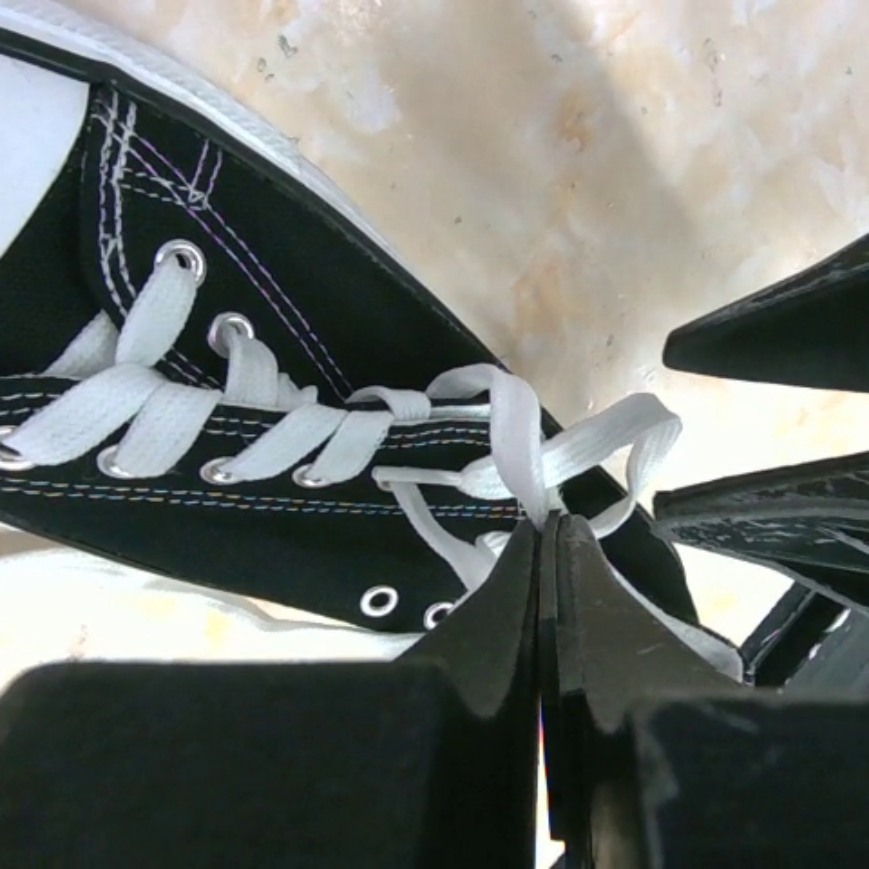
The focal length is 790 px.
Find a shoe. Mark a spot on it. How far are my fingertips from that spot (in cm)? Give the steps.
Where the fingertips would meet: pixel (554, 536), depth ≈ 14.9 cm
Shoe: pixel (111, 339), depth ≈ 13.2 cm
Forward = object depth - fingertip depth = 13.2 - 14.9 = -1.7 cm
Right of the fingertips ≈ -7.5 cm
Down from the fingertips ≈ -3.5 cm
Distance = √(forward² + right² + down²) = √((-1.7)² + (-7.5)² + (-3.5)²) = 8.4 cm
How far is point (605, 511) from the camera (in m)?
0.207
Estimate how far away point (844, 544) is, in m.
0.162
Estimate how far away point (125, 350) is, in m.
0.131
